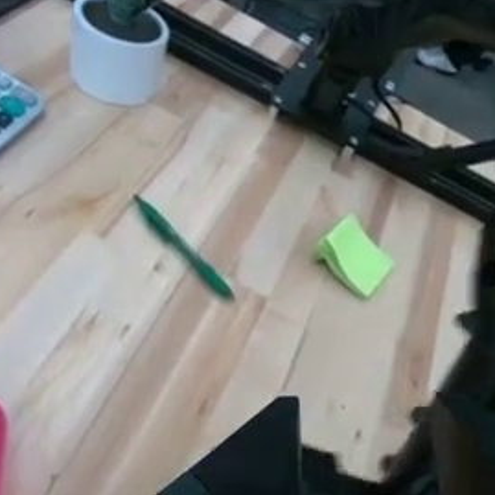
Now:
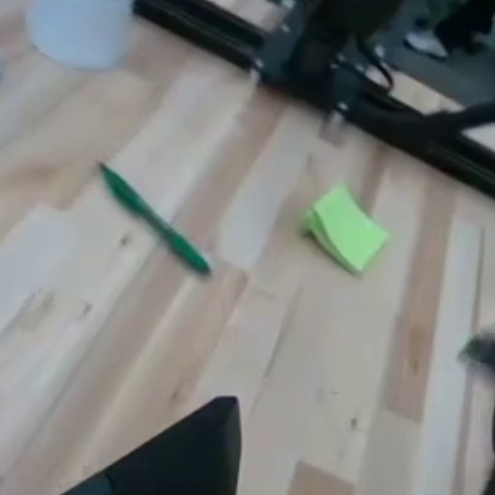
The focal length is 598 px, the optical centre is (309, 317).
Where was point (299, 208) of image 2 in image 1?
[312, 237]
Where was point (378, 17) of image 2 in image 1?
[384, 61]
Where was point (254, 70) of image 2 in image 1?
[273, 106]
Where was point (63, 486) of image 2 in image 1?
[107, 485]
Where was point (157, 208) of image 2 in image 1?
[186, 237]
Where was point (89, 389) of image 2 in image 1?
[128, 400]
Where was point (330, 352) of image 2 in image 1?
[339, 370]
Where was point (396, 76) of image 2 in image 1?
[403, 112]
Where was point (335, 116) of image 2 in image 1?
[346, 149]
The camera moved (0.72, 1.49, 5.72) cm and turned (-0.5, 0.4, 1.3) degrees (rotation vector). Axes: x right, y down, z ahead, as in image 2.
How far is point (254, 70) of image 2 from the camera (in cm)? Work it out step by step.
In image 1: (273, 106)
Lens distortion: small
Corrected for the turn = (273, 106) rotated by (0.5, -0.4, -1.3) degrees = (264, 101)
Parallax in y = 101 - 70 = 31 px
Pixels from centre = 101 - 317 = -216 px
Depth = (focal length * move down - pixels from centre * move ahead) / parallax = (598 * 1.49 - (-216) * 5.72) / 31 = (891.02 - (-1235.52)) / 31 = 2126.54 / 31 = 68.6 cm
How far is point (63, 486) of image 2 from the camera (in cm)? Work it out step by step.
In image 1: (107, 485)
Lens distortion: small
Corrected for the turn = (107, 485) rotated by (0.5, -0.4, -1.3) degrees = (107, 484)
Parallax in x = 107 - 63 = 44 px
Pixels from centre = 107 - 309 = -202 px
Depth = (focal length * move right - pixels from centre * move ahead) / parallax = (598 * 0.72 - (-202) * 5.72) / 44 = (430.56 - (-1155.44)) / 44 = 1586 / 44 = 36.0 cm
